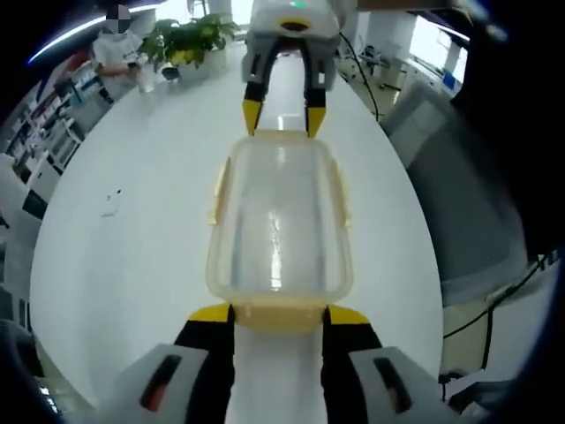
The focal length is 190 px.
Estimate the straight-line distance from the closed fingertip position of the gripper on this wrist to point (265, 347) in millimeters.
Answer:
111

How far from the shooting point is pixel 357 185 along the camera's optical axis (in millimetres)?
281

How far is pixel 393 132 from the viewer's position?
0.361 m

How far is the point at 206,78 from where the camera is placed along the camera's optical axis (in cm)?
53.9

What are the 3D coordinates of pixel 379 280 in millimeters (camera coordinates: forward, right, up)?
(211, 130, -81)

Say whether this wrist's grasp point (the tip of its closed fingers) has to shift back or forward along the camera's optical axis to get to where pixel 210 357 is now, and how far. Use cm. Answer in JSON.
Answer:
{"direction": "back", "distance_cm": 7.1}

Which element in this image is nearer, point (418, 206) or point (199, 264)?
point (199, 264)

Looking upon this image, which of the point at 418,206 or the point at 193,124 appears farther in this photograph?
the point at 193,124

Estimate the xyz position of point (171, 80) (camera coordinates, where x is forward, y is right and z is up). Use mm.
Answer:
(589, -516, 653)

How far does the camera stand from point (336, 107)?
1.322ft

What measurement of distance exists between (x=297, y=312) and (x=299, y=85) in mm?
595

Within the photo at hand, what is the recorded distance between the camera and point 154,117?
0.410 m

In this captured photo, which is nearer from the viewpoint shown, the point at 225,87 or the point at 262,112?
the point at 262,112

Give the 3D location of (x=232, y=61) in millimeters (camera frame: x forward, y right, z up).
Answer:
(653, -235, 772)

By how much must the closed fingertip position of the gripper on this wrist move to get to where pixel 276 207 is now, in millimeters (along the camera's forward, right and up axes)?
(82, -2, 63)

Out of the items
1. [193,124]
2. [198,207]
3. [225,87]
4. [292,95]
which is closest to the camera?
[198,207]

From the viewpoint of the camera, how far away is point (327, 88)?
161mm

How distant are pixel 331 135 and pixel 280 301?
0.336 m

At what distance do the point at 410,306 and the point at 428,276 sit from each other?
5.8cm

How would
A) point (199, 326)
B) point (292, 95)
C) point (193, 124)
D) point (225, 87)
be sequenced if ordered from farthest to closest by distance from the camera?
1. point (225, 87)
2. point (292, 95)
3. point (193, 124)
4. point (199, 326)

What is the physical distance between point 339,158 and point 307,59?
193 mm

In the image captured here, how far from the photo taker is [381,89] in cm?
233.8

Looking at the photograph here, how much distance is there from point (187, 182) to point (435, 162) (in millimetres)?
475

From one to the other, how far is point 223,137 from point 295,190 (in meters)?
0.219

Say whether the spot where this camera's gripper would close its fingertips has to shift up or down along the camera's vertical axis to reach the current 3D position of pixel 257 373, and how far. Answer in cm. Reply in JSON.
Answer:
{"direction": "down", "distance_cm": 12.9}

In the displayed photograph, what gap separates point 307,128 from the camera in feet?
0.638

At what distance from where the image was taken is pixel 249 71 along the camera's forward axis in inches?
5.93
